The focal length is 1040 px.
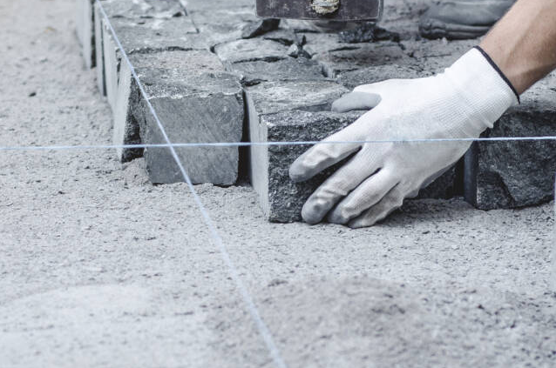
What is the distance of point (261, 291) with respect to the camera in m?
1.95

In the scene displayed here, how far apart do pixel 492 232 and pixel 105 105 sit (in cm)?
137

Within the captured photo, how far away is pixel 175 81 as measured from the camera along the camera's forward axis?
2.58 meters

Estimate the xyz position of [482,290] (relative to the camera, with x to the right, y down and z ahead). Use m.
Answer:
(0.39, 0.20, 1.99)

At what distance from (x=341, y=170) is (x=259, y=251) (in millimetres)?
258

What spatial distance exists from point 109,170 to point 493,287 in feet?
3.59

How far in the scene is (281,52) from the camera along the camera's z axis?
2.87 m

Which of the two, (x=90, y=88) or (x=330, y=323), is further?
(x=90, y=88)

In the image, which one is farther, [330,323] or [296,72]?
[296,72]

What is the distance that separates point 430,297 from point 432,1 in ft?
6.02

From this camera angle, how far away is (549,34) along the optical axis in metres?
2.15

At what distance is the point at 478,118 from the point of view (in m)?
2.21

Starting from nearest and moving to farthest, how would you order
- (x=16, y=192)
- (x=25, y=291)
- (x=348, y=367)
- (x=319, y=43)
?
(x=348, y=367), (x=25, y=291), (x=16, y=192), (x=319, y=43)

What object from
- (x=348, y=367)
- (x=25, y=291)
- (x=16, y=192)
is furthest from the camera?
(x=16, y=192)

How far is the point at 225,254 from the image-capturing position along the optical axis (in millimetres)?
2032

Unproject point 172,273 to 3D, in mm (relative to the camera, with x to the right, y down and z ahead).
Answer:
(-209, 177, 2063)

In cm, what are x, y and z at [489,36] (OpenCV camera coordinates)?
(45, -32, 222)

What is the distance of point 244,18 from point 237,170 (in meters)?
0.79

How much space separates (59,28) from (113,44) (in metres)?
1.13

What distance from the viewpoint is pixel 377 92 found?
7.57ft

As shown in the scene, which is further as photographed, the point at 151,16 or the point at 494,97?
the point at 151,16

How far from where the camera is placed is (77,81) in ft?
11.2

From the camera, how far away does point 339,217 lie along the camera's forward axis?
2288 millimetres
